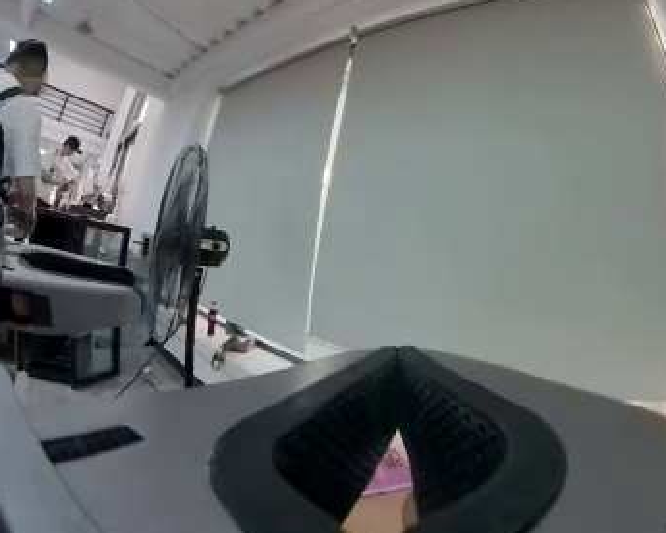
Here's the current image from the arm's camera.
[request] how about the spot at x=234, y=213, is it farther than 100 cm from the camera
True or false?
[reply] True
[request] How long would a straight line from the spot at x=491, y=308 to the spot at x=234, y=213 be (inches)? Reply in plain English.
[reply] Taking depth into account, the spot at x=491, y=308 and the spot at x=234, y=213 are 72.7 in apart.
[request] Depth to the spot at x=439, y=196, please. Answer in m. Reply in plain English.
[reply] From the viewpoint of this photo, the spot at x=439, y=196 is 1.188 m away.
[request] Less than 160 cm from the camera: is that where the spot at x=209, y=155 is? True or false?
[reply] False
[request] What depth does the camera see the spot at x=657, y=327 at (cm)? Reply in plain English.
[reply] The range from the camera to the spot at x=657, y=327 is 65.2 cm.
